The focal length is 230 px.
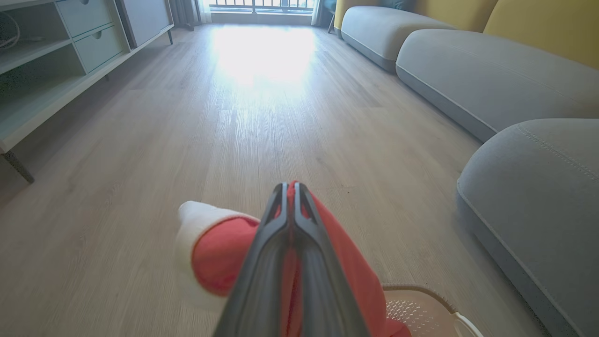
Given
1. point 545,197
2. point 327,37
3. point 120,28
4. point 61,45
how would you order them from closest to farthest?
point 545,197
point 61,45
point 120,28
point 327,37

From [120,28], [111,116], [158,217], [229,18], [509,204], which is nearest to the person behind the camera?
[509,204]

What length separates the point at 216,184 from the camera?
78.7cm

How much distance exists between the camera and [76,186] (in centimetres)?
75.1

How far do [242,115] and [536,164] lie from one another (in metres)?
1.08

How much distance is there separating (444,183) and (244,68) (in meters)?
1.49

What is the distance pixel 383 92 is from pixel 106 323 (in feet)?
5.21

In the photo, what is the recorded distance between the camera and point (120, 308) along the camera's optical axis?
48.9 centimetres

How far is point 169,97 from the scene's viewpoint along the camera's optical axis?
128.6 centimetres

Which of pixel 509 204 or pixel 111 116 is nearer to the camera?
pixel 509 204

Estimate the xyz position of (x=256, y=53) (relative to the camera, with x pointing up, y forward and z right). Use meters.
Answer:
(0.964, 2.024, -0.359)

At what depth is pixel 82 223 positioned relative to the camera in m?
0.65

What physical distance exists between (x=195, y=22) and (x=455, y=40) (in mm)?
2905

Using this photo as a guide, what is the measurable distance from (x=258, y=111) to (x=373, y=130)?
591 mm

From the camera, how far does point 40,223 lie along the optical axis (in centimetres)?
63.6

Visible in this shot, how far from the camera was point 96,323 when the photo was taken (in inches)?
18.21

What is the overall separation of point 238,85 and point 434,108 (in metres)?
1.19

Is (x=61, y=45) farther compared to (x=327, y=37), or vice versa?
(x=327, y=37)

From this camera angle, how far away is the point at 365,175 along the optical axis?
33.44 inches

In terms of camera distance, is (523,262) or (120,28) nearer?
(523,262)

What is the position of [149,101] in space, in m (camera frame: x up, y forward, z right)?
(0.328, 1.239, -0.807)

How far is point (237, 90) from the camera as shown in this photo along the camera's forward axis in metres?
1.40

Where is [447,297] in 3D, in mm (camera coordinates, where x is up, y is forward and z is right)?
(-323, 525, 355)
